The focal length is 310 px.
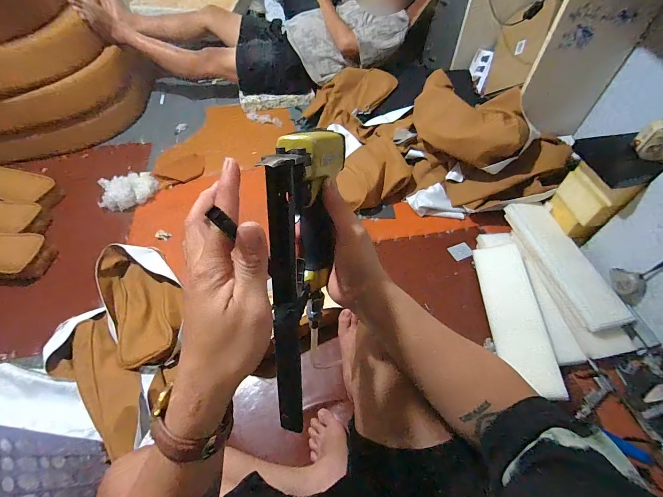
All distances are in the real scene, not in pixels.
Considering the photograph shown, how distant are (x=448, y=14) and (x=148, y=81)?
1434 mm

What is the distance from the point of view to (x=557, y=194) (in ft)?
3.183

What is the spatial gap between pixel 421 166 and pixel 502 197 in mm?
310

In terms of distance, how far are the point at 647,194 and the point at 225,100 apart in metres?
1.628

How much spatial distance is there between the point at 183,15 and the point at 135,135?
2.149 feet

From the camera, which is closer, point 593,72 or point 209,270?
point 209,270

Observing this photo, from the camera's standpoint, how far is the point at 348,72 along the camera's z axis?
1434 millimetres

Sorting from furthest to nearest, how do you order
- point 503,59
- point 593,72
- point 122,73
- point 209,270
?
point 122,73, point 503,59, point 593,72, point 209,270

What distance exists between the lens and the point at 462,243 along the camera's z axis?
3.452 feet

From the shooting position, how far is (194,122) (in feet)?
4.811

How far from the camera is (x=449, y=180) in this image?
1112 millimetres

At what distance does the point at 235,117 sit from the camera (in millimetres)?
1477

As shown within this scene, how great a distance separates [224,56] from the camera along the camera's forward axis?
144.5 cm

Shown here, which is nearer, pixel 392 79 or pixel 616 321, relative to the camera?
pixel 616 321

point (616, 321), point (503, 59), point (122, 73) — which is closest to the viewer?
point (616, 321)

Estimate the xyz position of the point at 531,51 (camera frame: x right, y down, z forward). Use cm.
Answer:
(72.9, -71.9, 112.8)

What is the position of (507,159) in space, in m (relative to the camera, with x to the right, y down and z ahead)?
(0.569, -0.288, 0.998)

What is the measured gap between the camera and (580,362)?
832mm

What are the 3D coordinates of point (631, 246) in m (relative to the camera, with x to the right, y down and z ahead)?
(0.821, -0.006, 0.846)

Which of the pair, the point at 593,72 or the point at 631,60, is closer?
the point at 631,60

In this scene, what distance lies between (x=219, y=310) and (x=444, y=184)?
1.065 m

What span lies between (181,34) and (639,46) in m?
1.820

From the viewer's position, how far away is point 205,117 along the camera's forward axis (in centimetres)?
148.4
